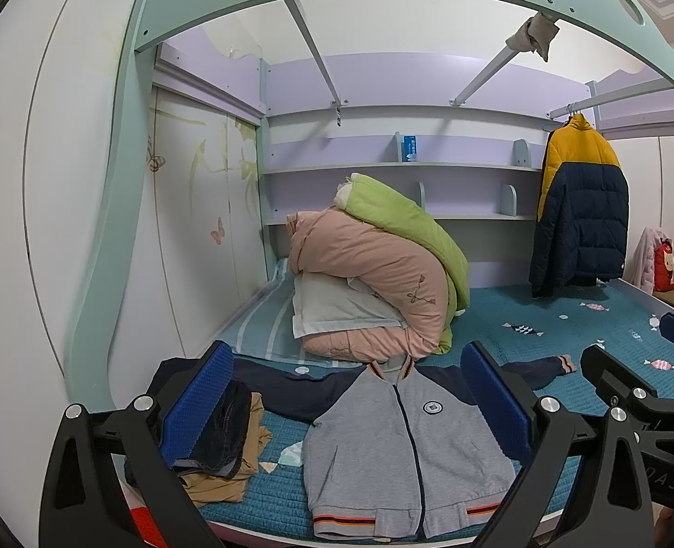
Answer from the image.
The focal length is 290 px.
<question>What's the distance from my viewpoint to the grey zip-up jacket at (402,448)? Spell it out.</question>
<answer>five hundred fifteen millimetres</answer>
<question>quick check: point (411,361) or point (348,43) closer to cam?</question>
<answer>point (411,361)</answer>
<question>Camera-to-point (442,492) range? Spell it out.</question>
<answer>three hundred eighty-seven millimetres</answer>
